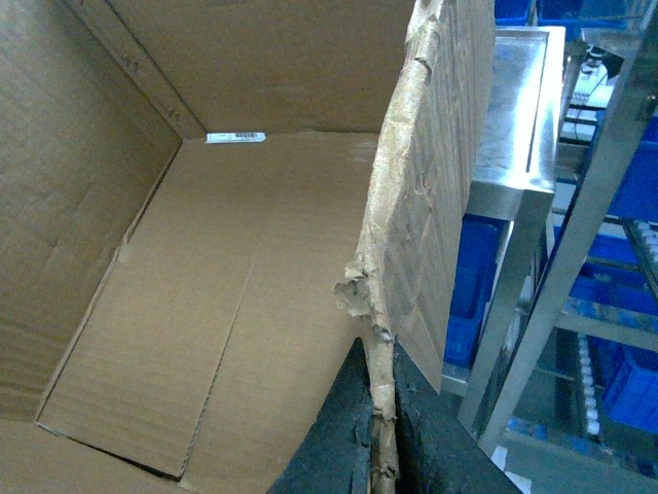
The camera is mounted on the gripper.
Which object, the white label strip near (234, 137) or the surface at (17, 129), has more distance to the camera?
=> the white label strip near (234, 137)
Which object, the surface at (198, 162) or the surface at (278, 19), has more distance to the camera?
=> the surface at (198, 162)
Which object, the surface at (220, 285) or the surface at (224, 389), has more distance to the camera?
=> the surface at (220, 285)
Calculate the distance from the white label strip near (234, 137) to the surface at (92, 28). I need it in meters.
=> 0.140m
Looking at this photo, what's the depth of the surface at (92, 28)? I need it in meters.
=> 0.325m
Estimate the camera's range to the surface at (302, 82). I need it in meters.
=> 0.330m
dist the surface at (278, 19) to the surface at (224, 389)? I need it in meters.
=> 0.258m
